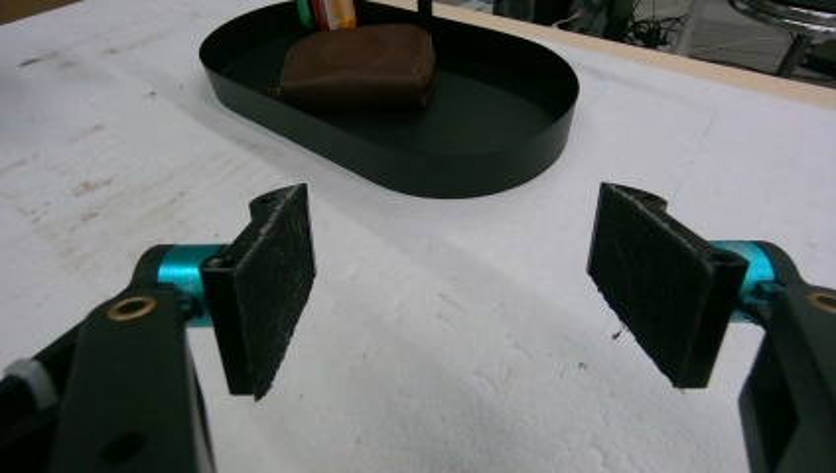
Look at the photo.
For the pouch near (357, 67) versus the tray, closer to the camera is the tray.
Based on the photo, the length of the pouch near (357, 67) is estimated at 106 mm.
